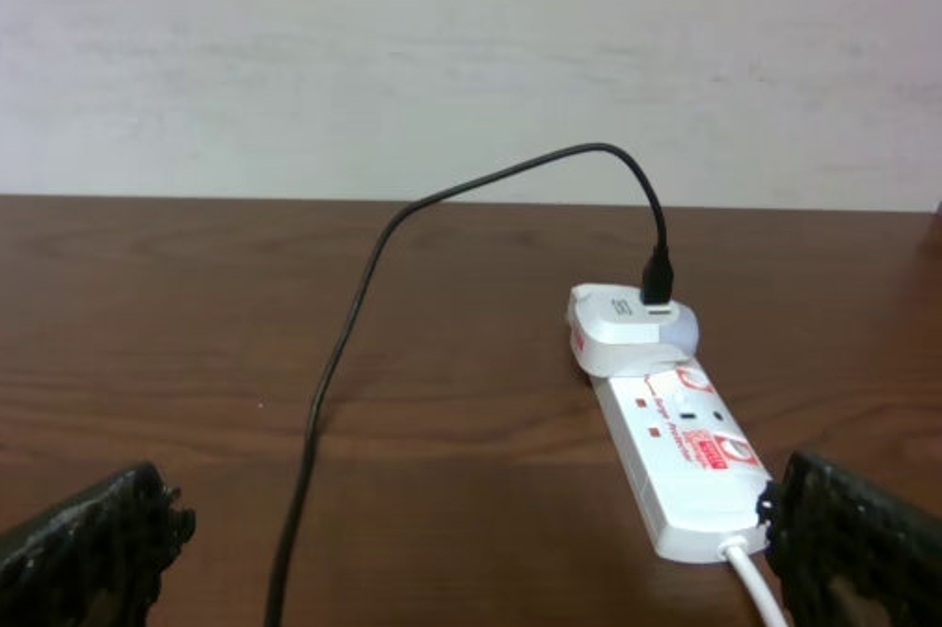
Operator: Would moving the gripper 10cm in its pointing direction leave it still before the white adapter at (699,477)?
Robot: Yes
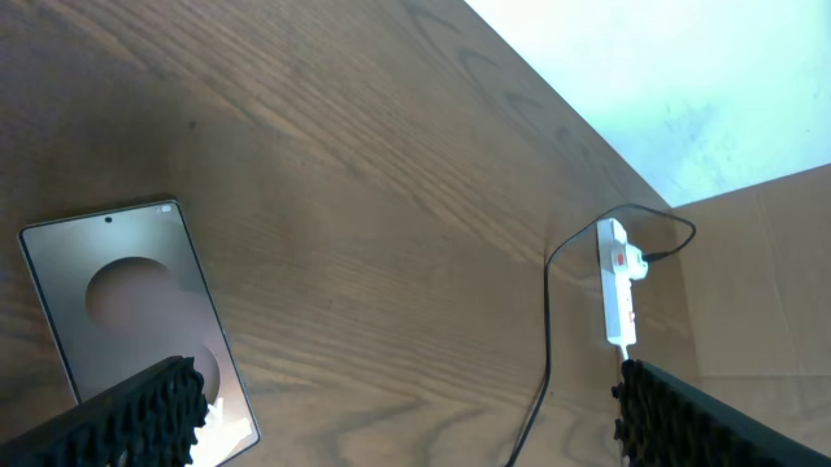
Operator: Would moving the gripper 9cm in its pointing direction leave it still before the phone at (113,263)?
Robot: Yes
